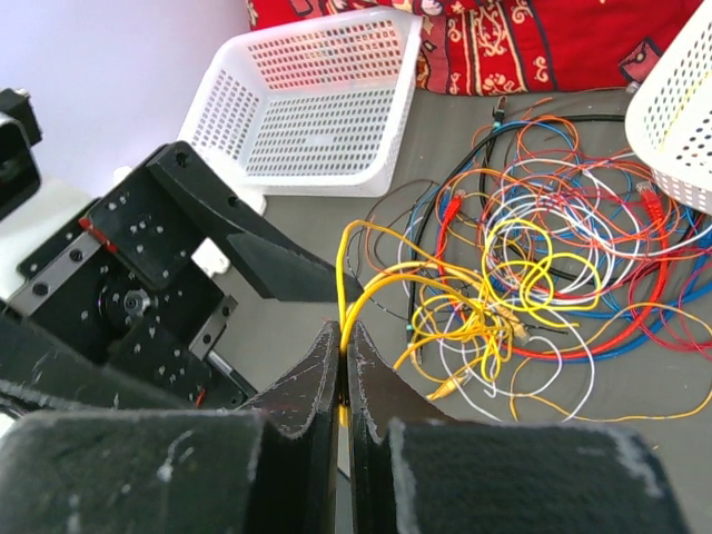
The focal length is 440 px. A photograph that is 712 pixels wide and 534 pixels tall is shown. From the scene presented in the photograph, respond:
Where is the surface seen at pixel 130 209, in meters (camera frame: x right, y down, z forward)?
(-0.106, -0.029, 0.205)

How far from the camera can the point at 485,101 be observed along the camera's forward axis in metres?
0.573

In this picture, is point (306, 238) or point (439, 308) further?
point (306, 238)

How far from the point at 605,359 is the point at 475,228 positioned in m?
0.194

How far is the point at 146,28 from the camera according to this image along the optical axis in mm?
652

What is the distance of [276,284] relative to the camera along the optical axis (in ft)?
0.783

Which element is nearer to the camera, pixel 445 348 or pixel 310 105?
pixel 445 348

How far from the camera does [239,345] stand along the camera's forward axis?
1.966 ft

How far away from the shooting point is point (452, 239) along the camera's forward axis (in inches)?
20.53

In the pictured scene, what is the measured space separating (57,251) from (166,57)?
627mm

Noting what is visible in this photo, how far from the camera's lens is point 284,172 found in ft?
2.199

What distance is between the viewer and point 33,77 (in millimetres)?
575

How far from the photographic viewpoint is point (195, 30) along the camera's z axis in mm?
706

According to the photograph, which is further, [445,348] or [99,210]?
[445,348]

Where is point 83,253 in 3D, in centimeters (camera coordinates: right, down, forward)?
(-12.2, -0.8, 19.5)

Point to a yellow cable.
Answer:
(343, 284)

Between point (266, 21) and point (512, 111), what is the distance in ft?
1.339

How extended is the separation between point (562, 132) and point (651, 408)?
31.0 centimetres
